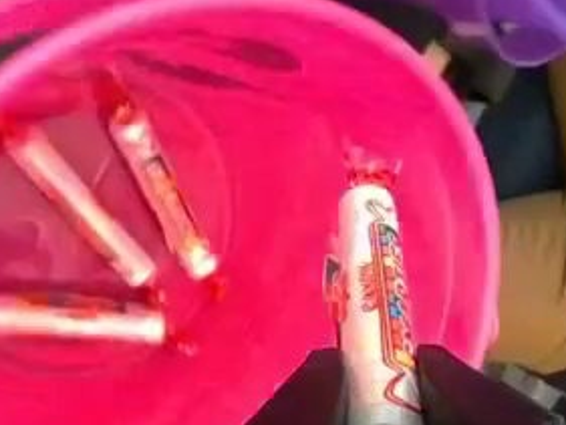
**Question:** 7.8 centimeters: is the point at [315, 1] farther than that from the camera?
**Answer:** Yep

**Question:** Estimate depth: the point at [154, 389]. (in cm) Leave out the unit.
**Answer:** 23.2

**Question:** From the camera, how far is the point at [63, 309] in cm? Leave out the unit.
**Answer:** 21.1

**Question:** What distance is there between the point at [242, 99] and the point at [196, 180] in cm? Leave out the unit.
**Answer:** 4.3

**Question:** Which is closer to the camera if you compare the point at [462, 220] and the point at [61, 204]?
**Answer:** point at [462, 220]

